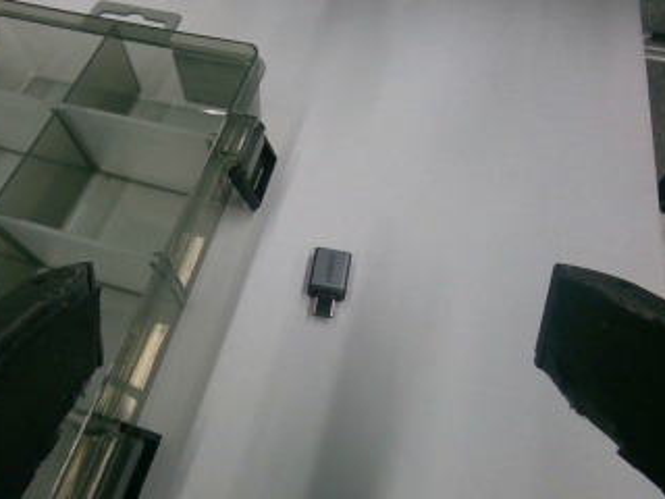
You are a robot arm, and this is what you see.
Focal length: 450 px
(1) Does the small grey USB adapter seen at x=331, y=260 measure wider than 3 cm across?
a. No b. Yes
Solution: a
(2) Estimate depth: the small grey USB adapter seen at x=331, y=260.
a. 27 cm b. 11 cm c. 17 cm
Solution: c
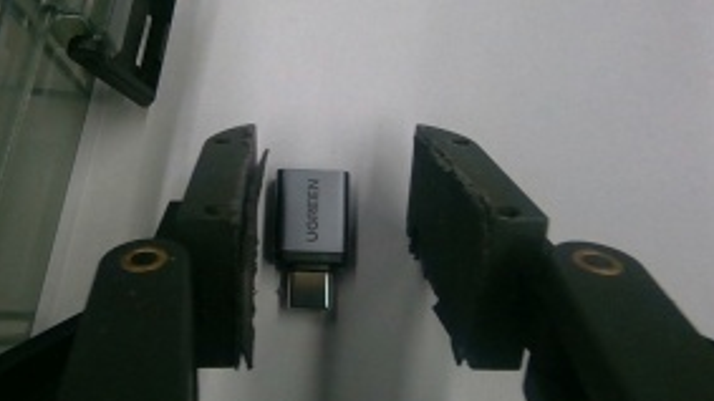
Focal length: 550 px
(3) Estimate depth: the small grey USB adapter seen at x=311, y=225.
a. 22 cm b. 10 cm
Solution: b
